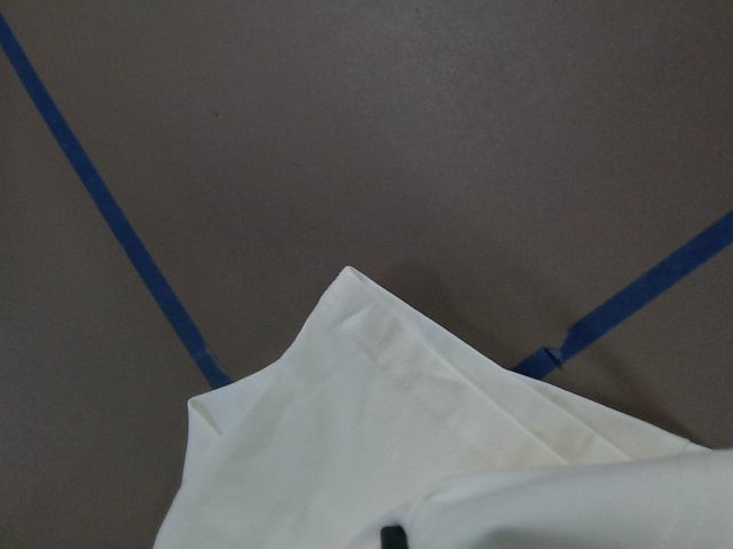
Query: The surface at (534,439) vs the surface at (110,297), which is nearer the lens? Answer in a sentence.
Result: When the surface at (534,439) and the surface at (110,297) are compared by distance to the camera, the closer is the surface at (534,439).
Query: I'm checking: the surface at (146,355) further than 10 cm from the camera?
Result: yes
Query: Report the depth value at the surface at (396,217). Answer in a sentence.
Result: The surface at (396,217) sits 24 cm from the camera.
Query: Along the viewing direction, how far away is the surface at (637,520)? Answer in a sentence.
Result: From the viewpoint of this photo, the surface at (637,520) is 18 cm away.
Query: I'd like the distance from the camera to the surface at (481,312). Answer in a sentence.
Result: The photo places the surface at (481,312) at a depth of 22 cm.
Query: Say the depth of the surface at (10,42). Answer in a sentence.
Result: The camera depth at the surface at (10,42) is 30 cm.
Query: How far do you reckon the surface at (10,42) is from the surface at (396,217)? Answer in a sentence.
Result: The distance separating the surface at (10,42) and the surface at (396,217) is roughly 25 cm.
